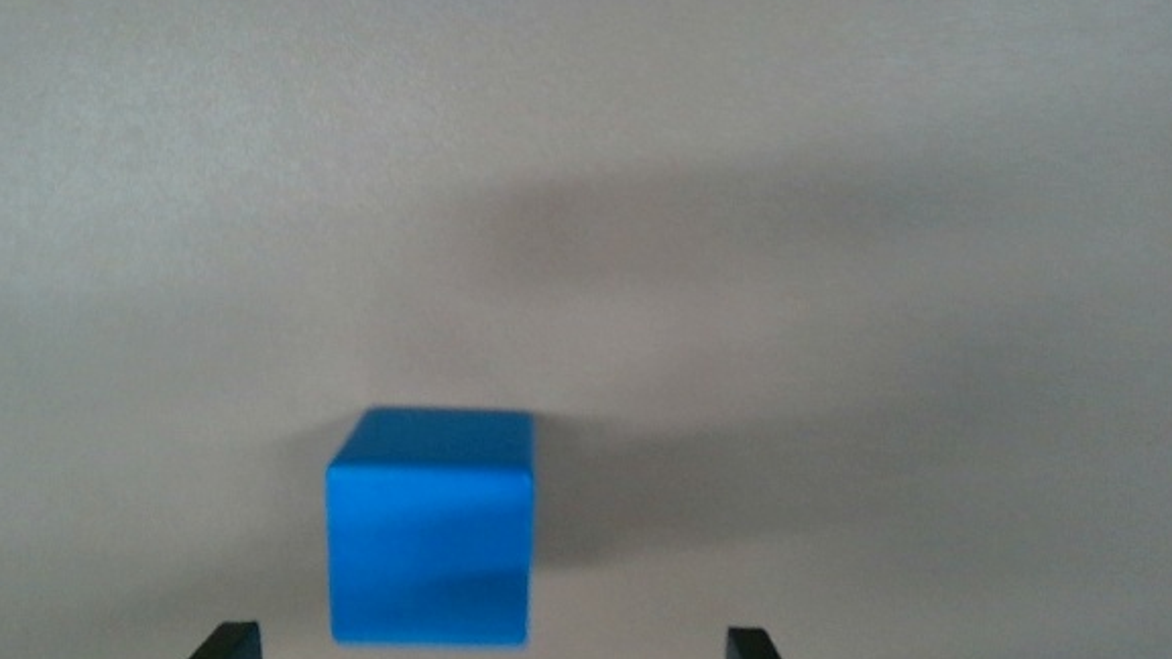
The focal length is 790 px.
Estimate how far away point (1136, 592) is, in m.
0.25
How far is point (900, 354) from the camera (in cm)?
22.8
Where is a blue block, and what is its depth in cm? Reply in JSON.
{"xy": [428, 523], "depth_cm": 18.8}
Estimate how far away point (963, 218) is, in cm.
21.9
